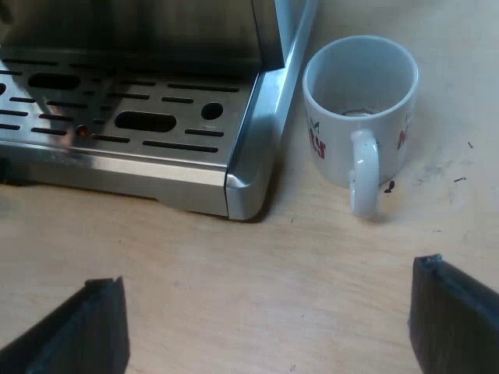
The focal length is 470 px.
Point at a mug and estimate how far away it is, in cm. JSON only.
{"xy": [361, 101], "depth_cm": 41.6}
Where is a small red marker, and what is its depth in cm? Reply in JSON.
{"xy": [82, 134], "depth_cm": 41.6}
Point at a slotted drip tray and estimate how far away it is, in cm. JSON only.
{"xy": [140, 118], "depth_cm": 41.8}
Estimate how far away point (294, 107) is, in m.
0.464
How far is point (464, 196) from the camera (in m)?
0.388
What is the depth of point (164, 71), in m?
0.436
